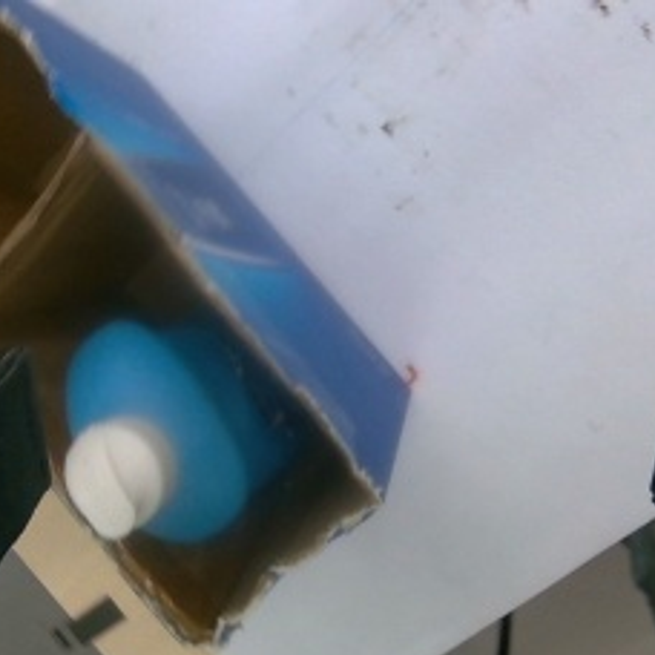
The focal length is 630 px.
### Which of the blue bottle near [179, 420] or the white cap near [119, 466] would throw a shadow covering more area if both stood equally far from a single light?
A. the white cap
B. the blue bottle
B

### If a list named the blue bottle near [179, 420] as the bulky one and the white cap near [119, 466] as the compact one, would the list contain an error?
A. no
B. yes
A

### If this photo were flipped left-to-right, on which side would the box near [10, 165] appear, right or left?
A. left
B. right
B

